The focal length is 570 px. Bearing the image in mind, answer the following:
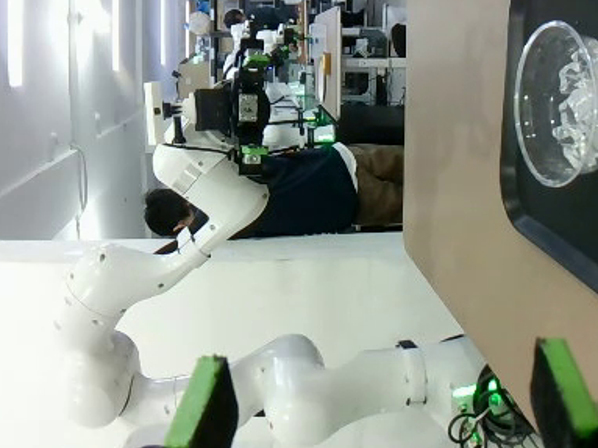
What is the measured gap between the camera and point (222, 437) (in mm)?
132

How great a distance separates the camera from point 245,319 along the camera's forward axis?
1.183 m

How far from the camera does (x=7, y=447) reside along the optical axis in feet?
3.977

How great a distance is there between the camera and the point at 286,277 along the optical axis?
1.171 metres

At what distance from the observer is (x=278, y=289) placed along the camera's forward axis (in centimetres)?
117.5

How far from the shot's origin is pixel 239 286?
3.846ft

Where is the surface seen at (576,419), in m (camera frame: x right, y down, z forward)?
(0.057, 0.041, 0.103)

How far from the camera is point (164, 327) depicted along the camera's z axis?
1.186 meters

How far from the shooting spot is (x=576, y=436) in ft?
0.327

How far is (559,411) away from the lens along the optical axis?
11.2 centimetres
